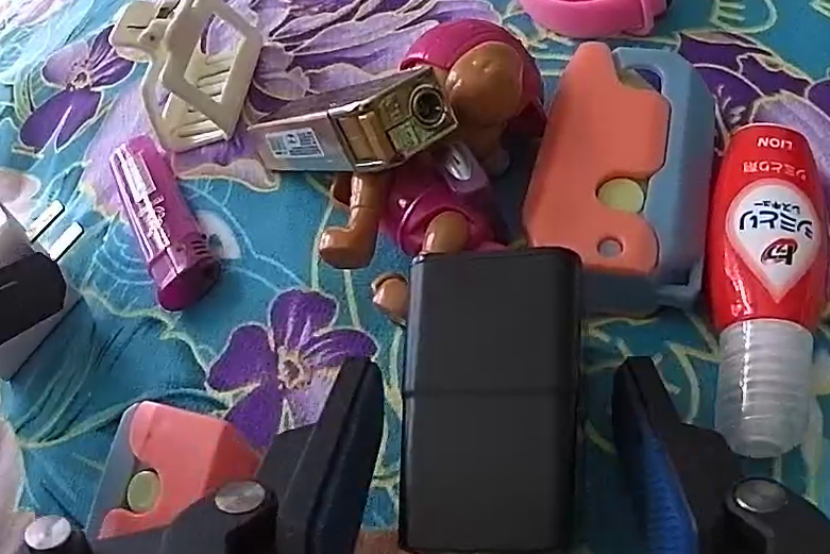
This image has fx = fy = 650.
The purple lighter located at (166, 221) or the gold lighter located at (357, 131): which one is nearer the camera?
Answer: The gold lighter
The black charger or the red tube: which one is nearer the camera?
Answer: The black charger
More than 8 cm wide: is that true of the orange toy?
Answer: No
